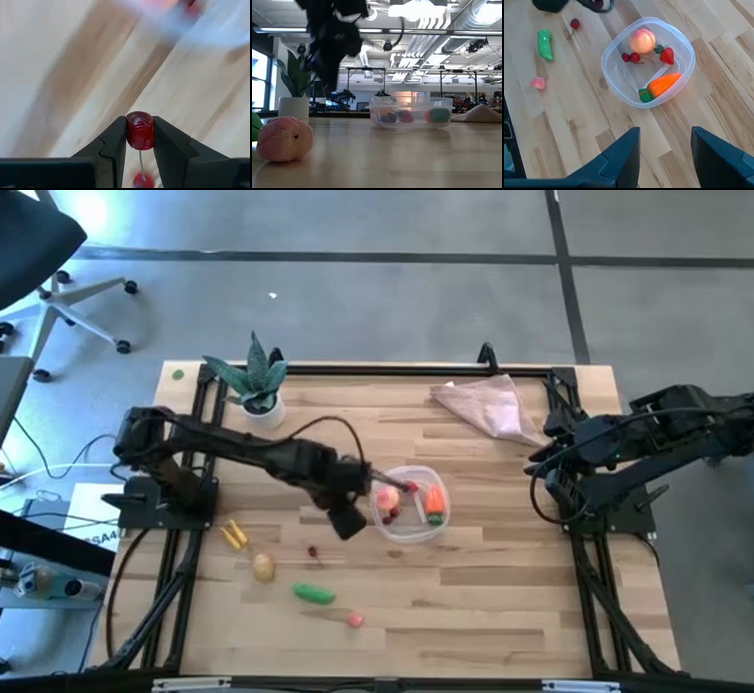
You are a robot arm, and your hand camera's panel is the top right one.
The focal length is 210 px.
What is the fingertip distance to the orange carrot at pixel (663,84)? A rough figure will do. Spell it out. Thirty-one centimetres.
